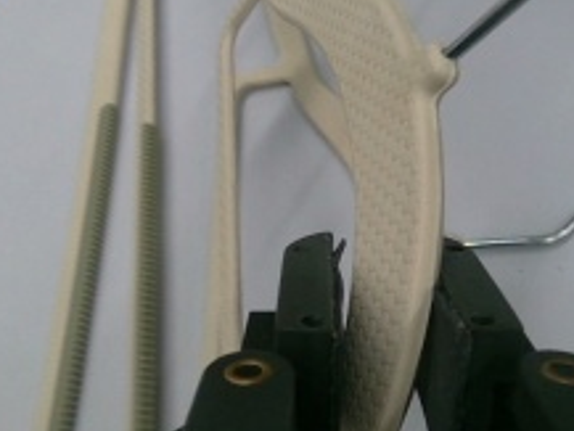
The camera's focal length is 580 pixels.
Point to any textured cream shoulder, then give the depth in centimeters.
(390,196), 9cm
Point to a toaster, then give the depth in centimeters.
toaster not visible
